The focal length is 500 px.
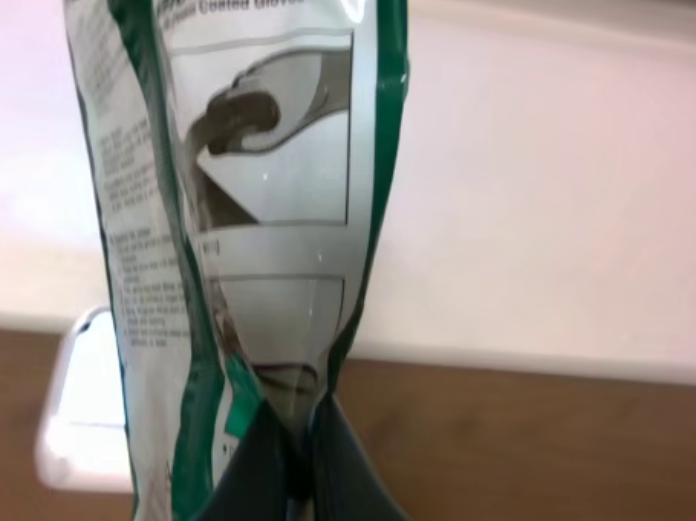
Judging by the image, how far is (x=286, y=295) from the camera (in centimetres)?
8.5

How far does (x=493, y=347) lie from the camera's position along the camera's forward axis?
56.9 cm

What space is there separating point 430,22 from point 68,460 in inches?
16.37

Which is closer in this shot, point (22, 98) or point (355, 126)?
point (355, 126)

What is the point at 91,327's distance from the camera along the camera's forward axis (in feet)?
1.29

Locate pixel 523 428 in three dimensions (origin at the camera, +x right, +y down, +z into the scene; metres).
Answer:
(0.178, 0.173, 0.531)

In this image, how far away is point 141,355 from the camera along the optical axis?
151 millimetres

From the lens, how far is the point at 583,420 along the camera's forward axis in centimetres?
55.6

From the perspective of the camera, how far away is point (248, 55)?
88 millimetres

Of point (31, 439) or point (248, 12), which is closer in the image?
point (248, 12)

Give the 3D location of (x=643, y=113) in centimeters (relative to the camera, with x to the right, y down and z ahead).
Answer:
(21.6, -10.8, 39.0)

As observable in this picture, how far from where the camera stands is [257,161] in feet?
0.28

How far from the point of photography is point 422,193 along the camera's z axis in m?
0.41

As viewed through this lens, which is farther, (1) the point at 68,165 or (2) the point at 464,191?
(2) the point at 464,191

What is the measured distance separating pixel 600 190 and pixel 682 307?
208mm

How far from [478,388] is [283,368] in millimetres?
506

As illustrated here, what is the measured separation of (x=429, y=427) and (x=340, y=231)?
0.46 metres
